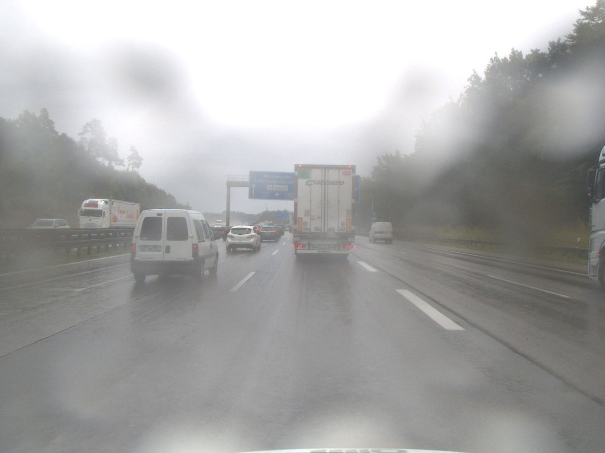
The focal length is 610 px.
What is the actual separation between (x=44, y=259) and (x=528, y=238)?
33808 millimetres

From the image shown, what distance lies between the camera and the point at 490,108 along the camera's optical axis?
7168cm

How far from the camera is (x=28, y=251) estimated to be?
72.4ft

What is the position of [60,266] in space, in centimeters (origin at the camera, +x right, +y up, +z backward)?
(-862, -137, -2213)

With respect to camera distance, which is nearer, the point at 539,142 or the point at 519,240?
the point at 519,240

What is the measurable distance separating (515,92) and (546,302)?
6074 cm

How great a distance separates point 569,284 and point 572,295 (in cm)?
291

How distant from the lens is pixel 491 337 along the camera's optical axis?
8.49 meters

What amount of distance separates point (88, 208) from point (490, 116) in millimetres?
46762

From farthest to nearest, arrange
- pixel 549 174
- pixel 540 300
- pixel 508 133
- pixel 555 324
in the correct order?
1. pixel 549 174
2. pixel 508 133
3. pixel 540 300
4. pixel 555 324

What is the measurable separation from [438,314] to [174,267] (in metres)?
7.41

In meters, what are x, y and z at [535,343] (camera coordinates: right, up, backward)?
(3.13, -1.51, -8.11)

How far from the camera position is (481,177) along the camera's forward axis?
255ft

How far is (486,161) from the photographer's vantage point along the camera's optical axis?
231 feet

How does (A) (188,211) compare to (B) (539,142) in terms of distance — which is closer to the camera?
(A) (188,211)

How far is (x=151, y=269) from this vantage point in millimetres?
15557

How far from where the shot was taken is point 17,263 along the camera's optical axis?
72.2 ft

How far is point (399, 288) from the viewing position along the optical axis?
1498cm

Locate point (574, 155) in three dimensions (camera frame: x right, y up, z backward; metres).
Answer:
(22.05, 5.47, -48.59)

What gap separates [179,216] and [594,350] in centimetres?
1064

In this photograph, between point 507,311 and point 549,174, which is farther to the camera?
point 549,174

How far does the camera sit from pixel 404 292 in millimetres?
14075

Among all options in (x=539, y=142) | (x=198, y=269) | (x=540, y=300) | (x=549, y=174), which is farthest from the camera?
(x=549, y=174)
